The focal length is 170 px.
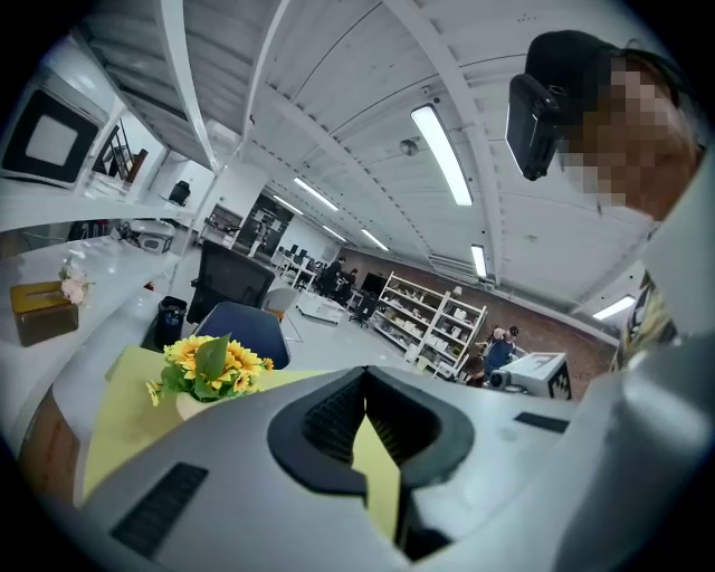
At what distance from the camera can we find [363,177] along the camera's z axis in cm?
268.2

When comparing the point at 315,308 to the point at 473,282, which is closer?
the point at 315,308

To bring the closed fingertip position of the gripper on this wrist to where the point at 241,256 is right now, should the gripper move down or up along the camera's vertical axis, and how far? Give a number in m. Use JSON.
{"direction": "up", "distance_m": 0.222}

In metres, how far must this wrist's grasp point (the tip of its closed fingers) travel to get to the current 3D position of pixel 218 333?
0.71

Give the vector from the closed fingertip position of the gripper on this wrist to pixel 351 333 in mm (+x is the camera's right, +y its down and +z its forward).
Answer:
(-218, 1064, 3777)

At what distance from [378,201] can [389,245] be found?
2.00 metres

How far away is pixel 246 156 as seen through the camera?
11.432ft

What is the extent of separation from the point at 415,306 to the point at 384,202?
2944 mm

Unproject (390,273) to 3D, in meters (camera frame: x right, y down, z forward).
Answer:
(0.953, -0.406, 5.298)

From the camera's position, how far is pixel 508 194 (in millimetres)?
1552

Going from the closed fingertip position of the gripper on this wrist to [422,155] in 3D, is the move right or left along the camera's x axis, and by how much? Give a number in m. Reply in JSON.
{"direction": "right", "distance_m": 0.799}

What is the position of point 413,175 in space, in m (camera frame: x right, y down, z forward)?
(0.815, -1.678, 2.256)

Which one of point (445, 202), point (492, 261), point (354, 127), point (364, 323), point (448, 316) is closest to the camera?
point (354, 127)

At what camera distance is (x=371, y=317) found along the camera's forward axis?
522.8cm

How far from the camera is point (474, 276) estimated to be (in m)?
3.92

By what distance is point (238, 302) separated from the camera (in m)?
1.01

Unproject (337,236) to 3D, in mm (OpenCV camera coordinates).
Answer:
(-678, -1511, 5005)

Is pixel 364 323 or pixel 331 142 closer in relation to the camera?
pixel 331 142

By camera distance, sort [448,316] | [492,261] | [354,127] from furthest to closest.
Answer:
1. [448,316]
2. [492,261]
3. [354,127]

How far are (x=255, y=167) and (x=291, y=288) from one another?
15.475ft

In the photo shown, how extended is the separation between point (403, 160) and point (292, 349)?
3.02 meters

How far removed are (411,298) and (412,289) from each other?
0.30 meters

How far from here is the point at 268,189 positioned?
4.16 meters

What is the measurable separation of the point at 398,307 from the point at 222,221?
5572 millimetres

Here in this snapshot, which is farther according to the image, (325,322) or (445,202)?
(325,322)

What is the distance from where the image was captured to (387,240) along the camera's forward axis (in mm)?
5083

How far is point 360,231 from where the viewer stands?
4967 mm
